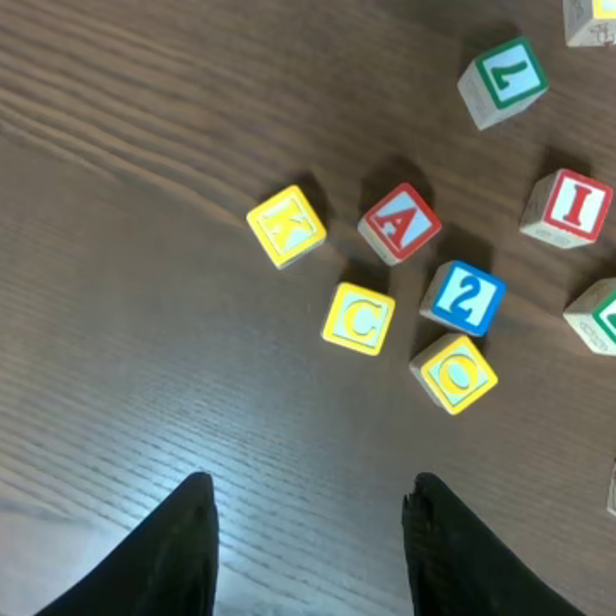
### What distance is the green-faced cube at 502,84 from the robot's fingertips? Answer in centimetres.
25.3 centimetres

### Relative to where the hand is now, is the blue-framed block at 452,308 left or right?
Right

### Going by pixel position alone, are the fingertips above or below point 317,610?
Above

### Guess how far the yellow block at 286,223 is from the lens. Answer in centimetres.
27.4 centimetres

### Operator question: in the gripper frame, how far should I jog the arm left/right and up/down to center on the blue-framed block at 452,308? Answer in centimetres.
7.3 centimetres to the right, 4.9 centimetres down

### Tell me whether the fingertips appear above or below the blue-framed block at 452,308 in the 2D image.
Below

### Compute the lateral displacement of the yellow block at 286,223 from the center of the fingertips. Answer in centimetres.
1.0 centimetres to the left

